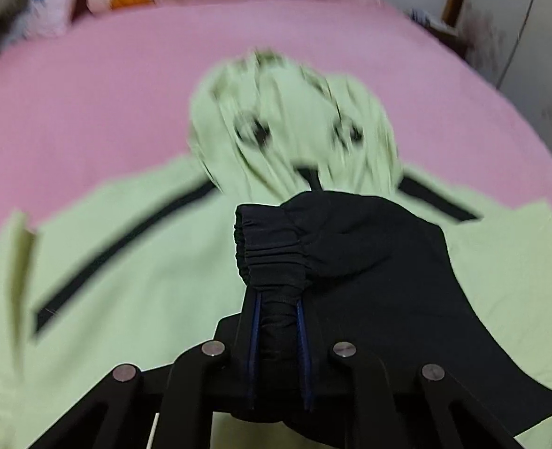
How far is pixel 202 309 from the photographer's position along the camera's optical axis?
0.184 meters

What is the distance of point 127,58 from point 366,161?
500 millimetres

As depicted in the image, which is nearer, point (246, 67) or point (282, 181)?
point (282, 181)

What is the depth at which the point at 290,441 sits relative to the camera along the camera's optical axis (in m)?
0.137

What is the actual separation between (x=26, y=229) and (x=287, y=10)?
920 millimetres

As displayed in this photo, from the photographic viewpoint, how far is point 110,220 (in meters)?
0.219

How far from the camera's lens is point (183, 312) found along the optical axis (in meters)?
0.180

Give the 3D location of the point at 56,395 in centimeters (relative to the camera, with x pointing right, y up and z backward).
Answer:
(-14.1, -11.1, -12.0)

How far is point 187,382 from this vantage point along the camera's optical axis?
0.060 m

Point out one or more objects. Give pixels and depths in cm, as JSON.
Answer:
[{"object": "pink bed cover", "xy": [96, 109], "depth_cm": 33.9}, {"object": "hood", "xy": [288, 123], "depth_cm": 29.8}]

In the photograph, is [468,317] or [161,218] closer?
[468,317]

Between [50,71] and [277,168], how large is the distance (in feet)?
2.032

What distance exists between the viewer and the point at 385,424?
4.6 cm

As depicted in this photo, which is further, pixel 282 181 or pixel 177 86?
pixel 177 86

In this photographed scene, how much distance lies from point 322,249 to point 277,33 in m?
0.619

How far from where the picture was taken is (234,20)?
61.6cm

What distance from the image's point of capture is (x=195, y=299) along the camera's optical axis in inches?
7.38

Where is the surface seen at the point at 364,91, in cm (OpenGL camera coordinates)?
(12.0, 17.9, -34.8)
